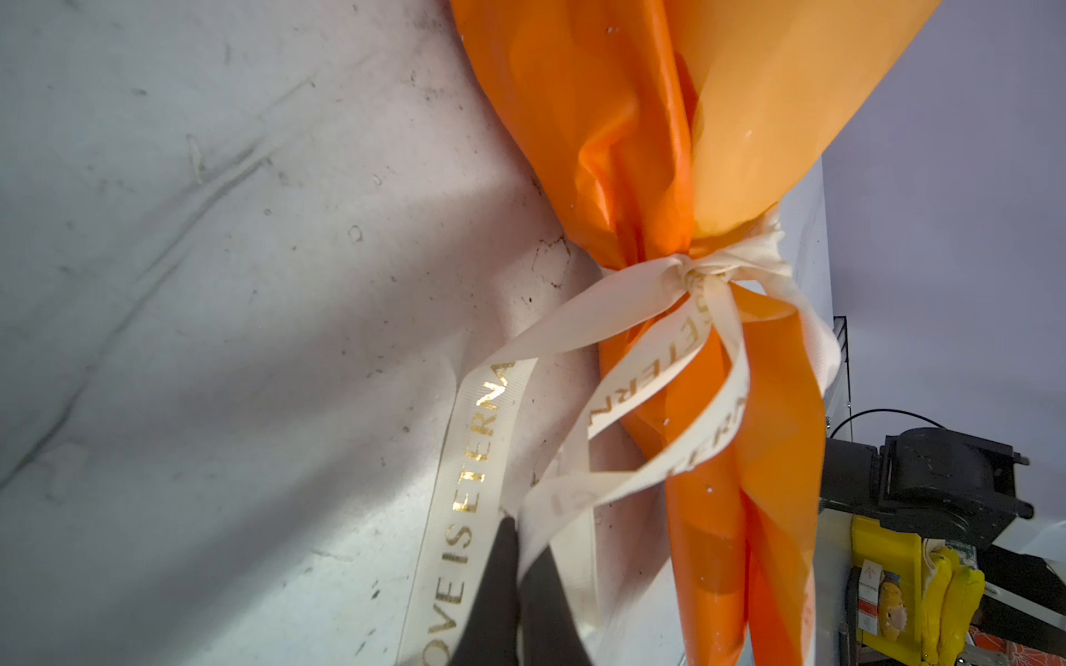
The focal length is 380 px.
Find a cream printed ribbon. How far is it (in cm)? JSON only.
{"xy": [446, 572], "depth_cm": 13.1}
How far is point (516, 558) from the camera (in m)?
0.079
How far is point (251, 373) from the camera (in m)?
0.094
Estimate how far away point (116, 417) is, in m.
0.079
